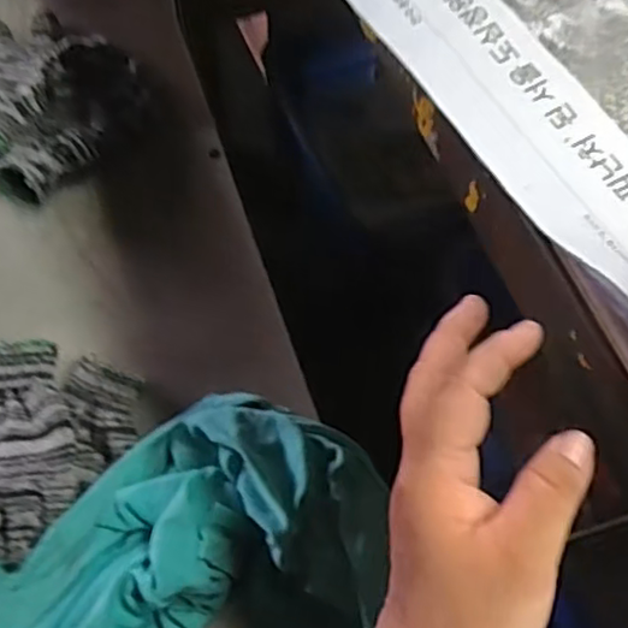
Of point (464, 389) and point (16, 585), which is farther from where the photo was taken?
point (16, 585)

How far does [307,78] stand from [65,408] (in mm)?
648

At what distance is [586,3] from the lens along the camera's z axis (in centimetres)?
38.0

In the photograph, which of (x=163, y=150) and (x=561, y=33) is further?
(x=163, y=150)

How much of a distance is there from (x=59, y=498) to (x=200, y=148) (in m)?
0.372

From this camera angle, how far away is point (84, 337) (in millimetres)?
688

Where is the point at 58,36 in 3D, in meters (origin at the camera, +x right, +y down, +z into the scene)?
(-0.275, -0.298, 0.822)

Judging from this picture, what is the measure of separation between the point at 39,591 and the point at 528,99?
488 mm

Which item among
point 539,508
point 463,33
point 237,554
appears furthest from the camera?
point 237,554

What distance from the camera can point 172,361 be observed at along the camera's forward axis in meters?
0.681

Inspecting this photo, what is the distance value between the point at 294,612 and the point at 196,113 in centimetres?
49.9

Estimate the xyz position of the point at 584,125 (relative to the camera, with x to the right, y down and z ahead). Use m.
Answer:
(0.123, -0.085, 0.347)

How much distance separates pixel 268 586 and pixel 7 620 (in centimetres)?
19.9

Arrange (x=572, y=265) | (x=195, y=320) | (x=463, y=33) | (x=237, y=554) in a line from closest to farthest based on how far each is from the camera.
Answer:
(x=572, y=265)
(x=463, y=33)
(x=237, y=554)
(x=195, y=320)

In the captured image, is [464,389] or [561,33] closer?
[464,389]

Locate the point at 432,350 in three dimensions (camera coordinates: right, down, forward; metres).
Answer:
(0.050, 0.016, 0.321)

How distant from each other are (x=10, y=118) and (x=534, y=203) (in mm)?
606

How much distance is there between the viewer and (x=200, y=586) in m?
0.557

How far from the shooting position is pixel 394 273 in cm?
89.3

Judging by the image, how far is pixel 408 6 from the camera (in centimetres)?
37.5

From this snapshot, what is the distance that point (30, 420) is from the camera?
0.623 metres

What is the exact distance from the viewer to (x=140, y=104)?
30.91 inches

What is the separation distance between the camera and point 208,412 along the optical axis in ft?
2.011
